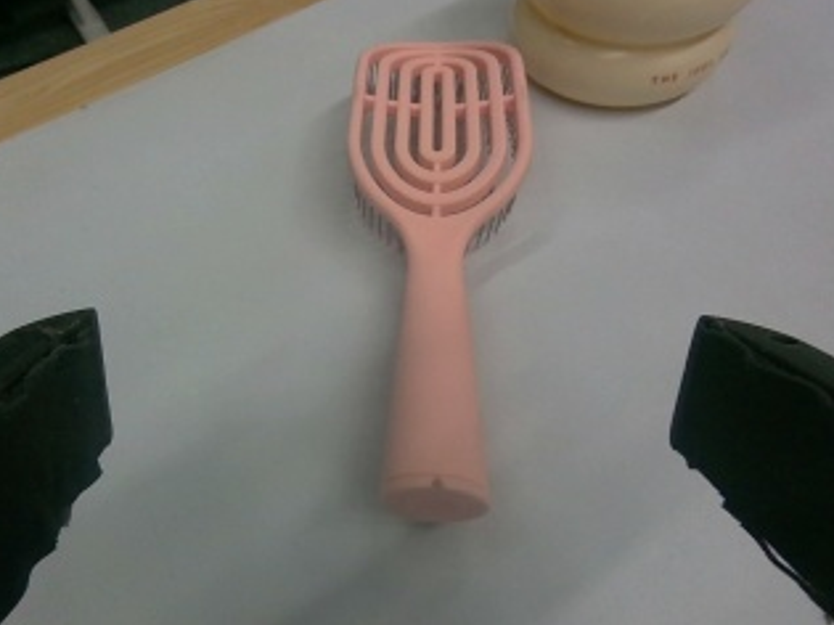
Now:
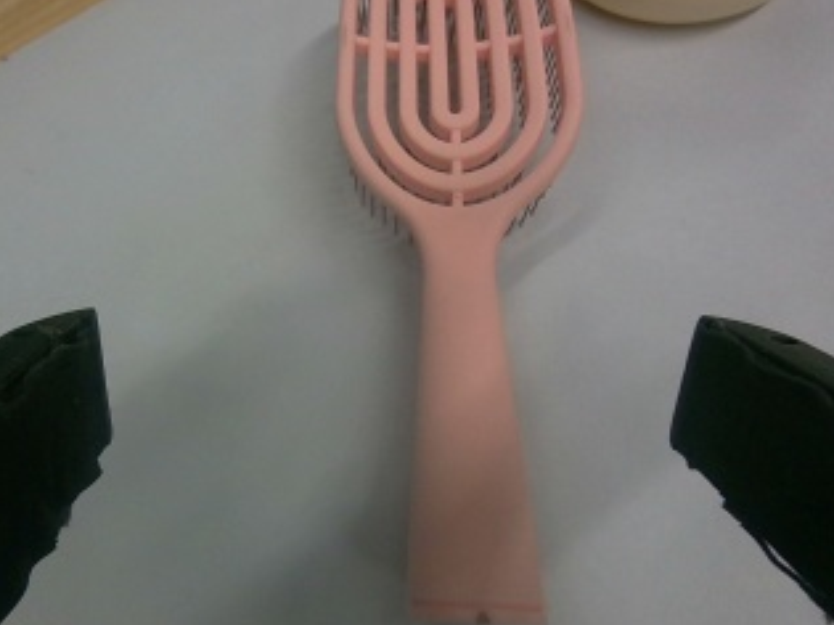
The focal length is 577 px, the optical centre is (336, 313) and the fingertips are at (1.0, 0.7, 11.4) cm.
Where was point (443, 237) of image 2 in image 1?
[423, 238]
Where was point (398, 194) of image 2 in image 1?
[391, 206]
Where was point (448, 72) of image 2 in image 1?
[433, 123]
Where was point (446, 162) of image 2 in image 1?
[428, 185]
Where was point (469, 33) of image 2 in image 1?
[451, 98]
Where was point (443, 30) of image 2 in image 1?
[431, 95]
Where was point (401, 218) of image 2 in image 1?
[392, 225]
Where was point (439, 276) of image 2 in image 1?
[417, 271]
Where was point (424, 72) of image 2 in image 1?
[415, 122]
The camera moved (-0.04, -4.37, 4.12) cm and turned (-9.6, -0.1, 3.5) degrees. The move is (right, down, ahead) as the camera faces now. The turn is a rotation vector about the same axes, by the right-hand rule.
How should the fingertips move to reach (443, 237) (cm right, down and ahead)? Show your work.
Match in image 1: (423, 238)
Lens distortion: small
Corrected for the turn = (423, 238) rotated by (9.6, 0.1, -3.5) degrees = (419, 131)
Parallax in y = 131 - 237 = -106 px
Pixels from centre = 131 - 313 = -182 px
Depth = (focal length * move down - pixels from centre * move ahead) / parallax = (577 * (-4.37) - (-182) * 4.12) / (-106) = (-2521.49 - (-749.84)) / (-106) = -1771.65 / (-106) = 16.7 cm
Right of the camera = (x - centre x) * depth / focal length = (443 - 336) * 16.7 / 577 = 3.1 cm
Down from the camera = (y - centre y) * depth / focal length = (237 - 313) * 16.7 / 577 = -2.2 cm
Offset = (right, down, depth) - fingertips = (3.1, -2.2, 16.7) - (1.0, 0.7, 11.4) = (2.1, -2.9, 5.3) cm
Between the fingers? no
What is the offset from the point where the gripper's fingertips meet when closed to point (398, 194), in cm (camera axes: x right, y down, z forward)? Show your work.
Match in image 1: (391, 206)
Lens distortion: small
Corrected for the turn = (391, 206) rotated by (9.6, 0.1, -3.5) degrees = (385, 98)
Parallax in y = 98 - 194 = -96 px
Pixels from centre = 98 - 313 = -215 px
Depth = (focal length * move down - pixels from centre * move ahead) / parallax = (577 * (-4.37) - (-215) * 4.12) / (-96) = (-2521.49 - (-885.8)) / (-96) = -1635.69 / (-96) = 17.0 cm
Right of the camera = (x - centre x) * depth / focal length = (398 - 336) * 17.0 / 577 = 1.8 cm
Down from the camera = (y - centre y) * depth / focal length = (194 - 313) * 17.0 / 577 = -3.5 cm
Offset = (right, down, depth) - fingertips = (1.8, -3.5, 17.0) - (1.0, 0.7, 11.4) = (0.8, -4.2, 5.6) cm
Between the fingers? no
